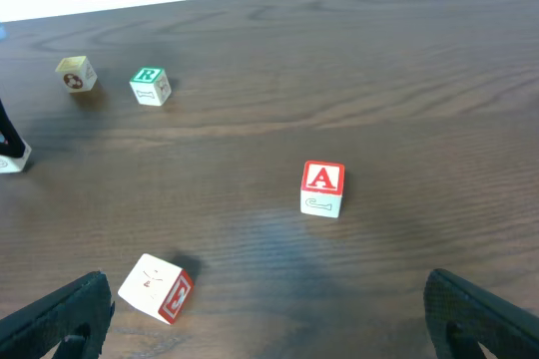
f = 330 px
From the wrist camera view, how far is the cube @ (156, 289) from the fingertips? About 126 millimeters
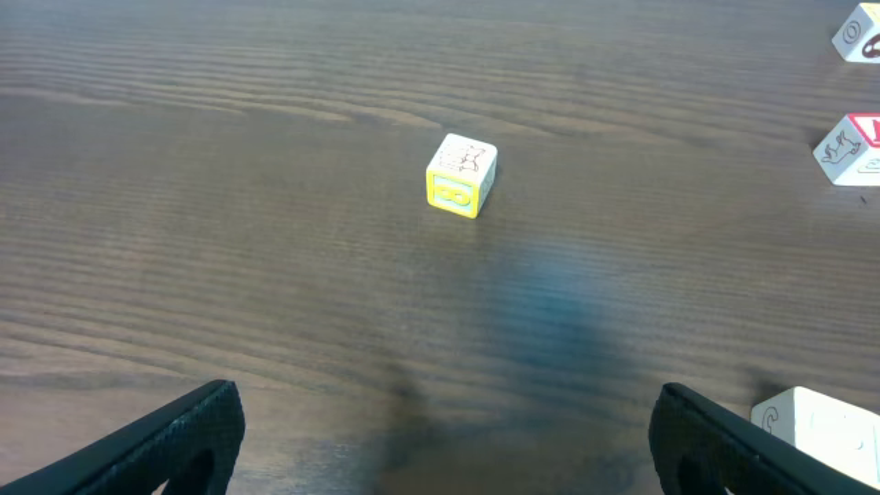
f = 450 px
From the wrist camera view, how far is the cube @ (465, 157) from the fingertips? About 167 millimeters
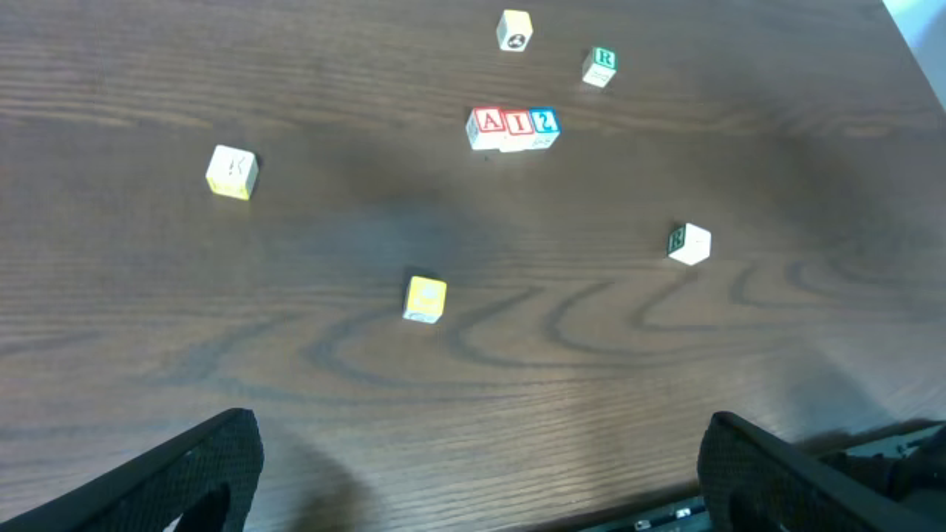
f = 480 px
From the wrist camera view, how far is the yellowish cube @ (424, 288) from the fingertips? About 309 millimeters
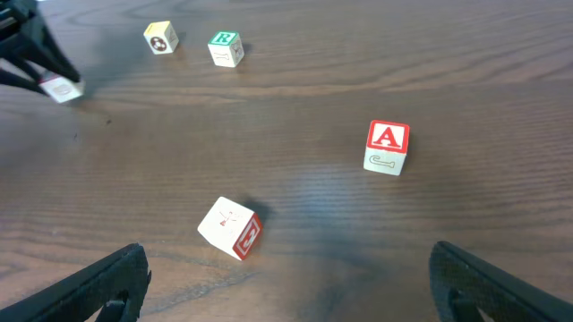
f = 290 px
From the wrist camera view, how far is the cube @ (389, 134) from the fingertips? About 163 millimeters
